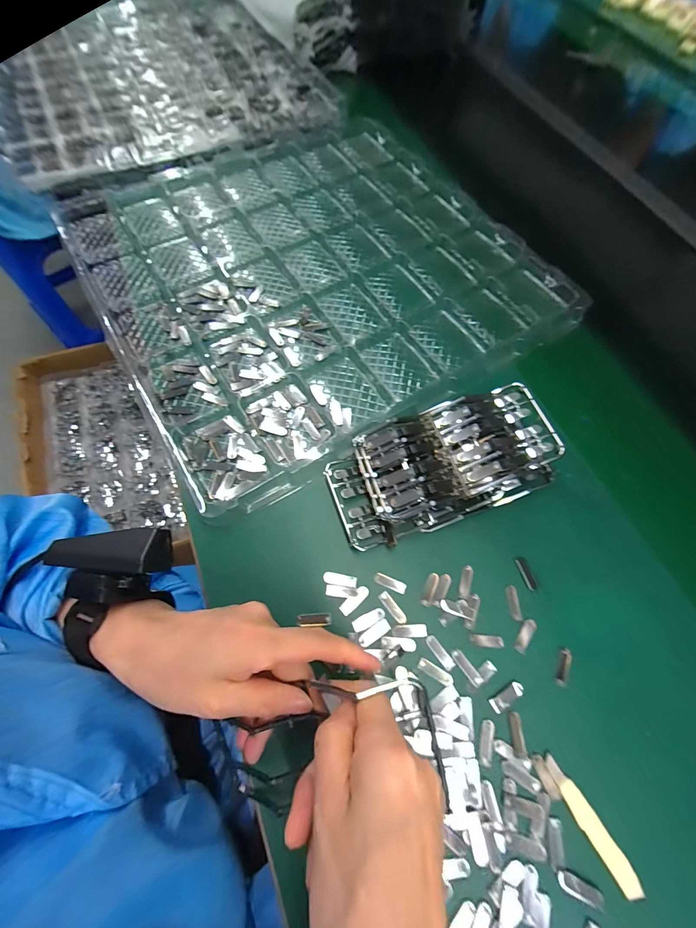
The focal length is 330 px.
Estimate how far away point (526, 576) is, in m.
0.291
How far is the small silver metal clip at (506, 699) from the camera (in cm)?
25.8
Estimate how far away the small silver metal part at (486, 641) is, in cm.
27.3
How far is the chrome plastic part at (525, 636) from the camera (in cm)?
27.3
